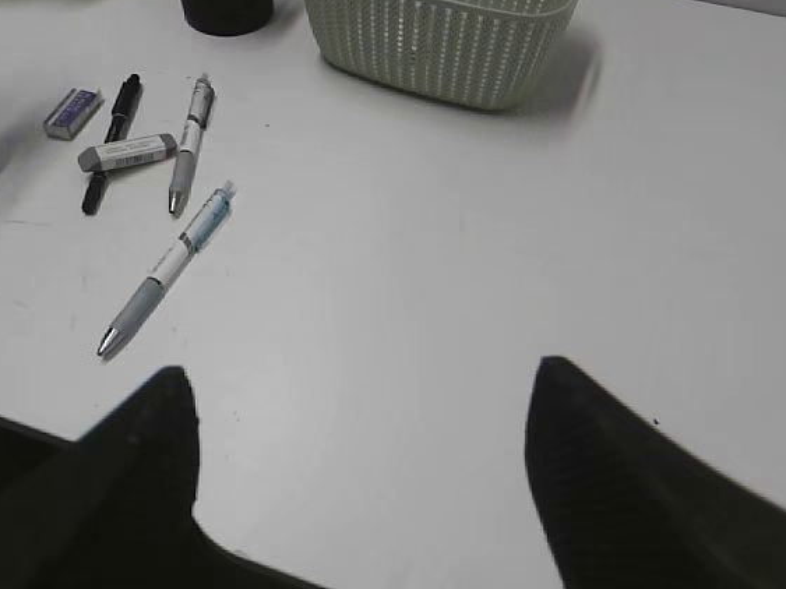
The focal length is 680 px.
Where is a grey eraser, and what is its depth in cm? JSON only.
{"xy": [127, 152], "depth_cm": 45.9}
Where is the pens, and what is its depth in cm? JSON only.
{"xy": [164, 274], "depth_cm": 41.1}
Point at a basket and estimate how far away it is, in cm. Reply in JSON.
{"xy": [439, 20], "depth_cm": 46.2}
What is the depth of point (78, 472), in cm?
8.3
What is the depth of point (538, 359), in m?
0.381
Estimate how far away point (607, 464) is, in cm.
8.9
